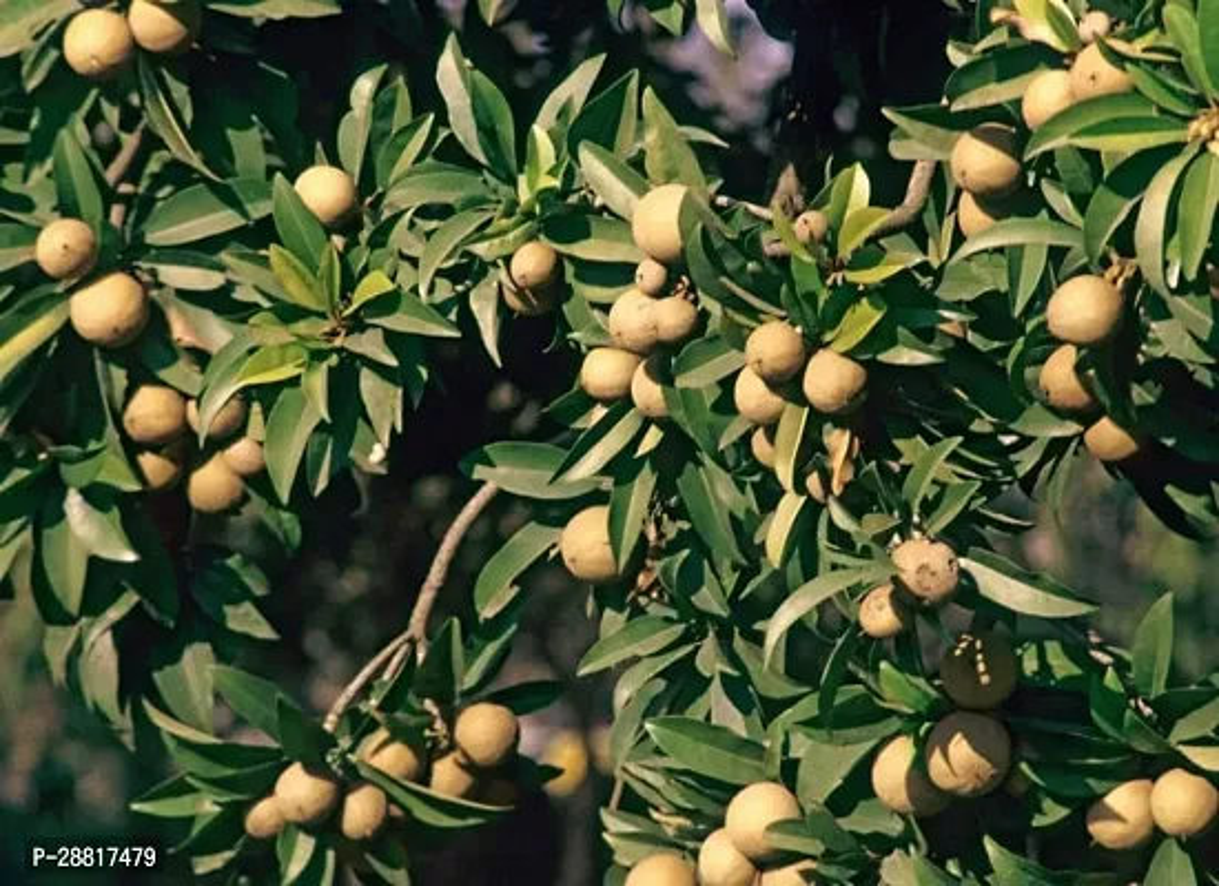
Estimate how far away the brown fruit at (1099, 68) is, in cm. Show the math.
Edges: (1070, 80), (1132, 80)
Physical span ≈ 4.1 cm
Apparent span = 1132 − 1070 = 62 px
Focal length ≈ 8260 px
Depth = focal length × physical span / apparent span = 8260 × 4.1 / 62 = 546.2 cm
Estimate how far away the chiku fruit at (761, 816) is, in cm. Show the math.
Edges: (782, 784), (737, 849)
Physical span ≈ 5.5 cm
Apparent span = √((782 − 737)² + (849 − 784)²) = 79 px
Depth = focal length × physical span / apparent span = 8260 × 5.5 / 79 = 575.1 cm
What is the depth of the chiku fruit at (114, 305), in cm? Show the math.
Edges: (69, 309), (149, 309)
Physical span ≈ 5.8 cm
Apparent span = 149 − 69 = 80 px
Depth = focal length × physical span / apparent span = 8260 × 5.8 / 80 = 598.9 cm
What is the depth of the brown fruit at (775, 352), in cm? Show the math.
Edges: (775, 320), (775, 385)
Physical span ≈ 4.5 cm
Apparent span = 385 − 320 = 65 px
Depth = focal length × physical span / apparent span = 8260 × 4.5 / 65 = 571.8 cm
